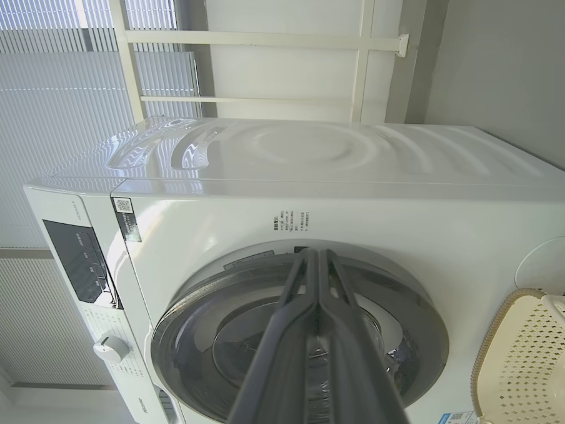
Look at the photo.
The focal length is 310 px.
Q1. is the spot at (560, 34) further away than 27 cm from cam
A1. Yes

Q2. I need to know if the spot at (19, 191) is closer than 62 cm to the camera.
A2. No

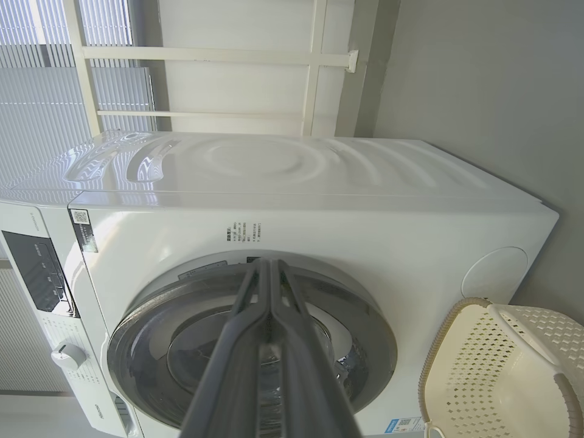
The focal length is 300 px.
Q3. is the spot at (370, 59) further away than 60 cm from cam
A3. Yes

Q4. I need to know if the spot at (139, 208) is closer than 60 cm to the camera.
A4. Yes

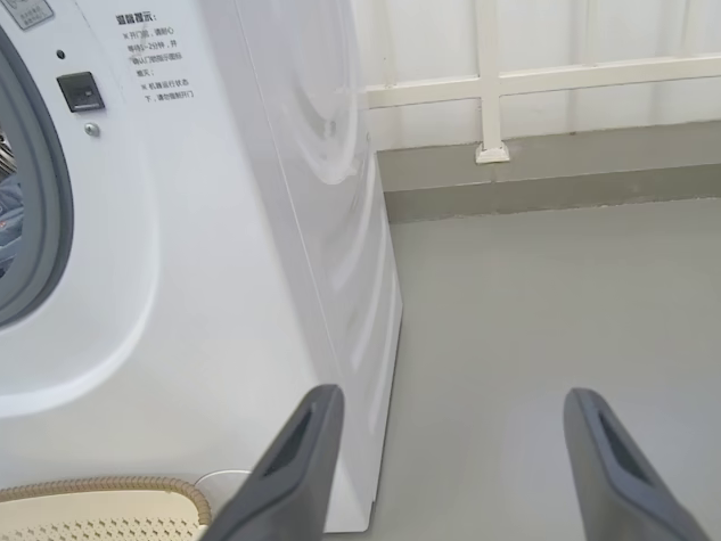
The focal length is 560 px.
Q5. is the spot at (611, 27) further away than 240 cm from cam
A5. No

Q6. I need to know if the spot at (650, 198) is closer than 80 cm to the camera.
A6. No

